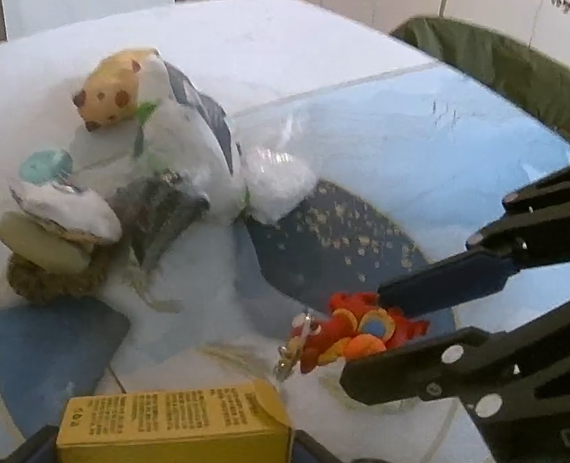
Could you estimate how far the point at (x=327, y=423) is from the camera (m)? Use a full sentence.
Along the camera's viewing axis, the point at (x=327, y=423) is 0.210 metres out.
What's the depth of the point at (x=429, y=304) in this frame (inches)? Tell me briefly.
The depth of the point at (x=429, y=304) is 7.5 inches.
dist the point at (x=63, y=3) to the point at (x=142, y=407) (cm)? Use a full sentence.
In the real scene, the point at (x=63, y=3) and the point at (x=142, y=407) are separated by 127.5 centimetres, point to point.
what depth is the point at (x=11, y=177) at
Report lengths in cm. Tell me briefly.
The depth of the point at (x=11, y=177) is 30.4 centimetres.
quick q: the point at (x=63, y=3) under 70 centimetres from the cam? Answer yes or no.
No.
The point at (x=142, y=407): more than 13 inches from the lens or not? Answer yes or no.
No.
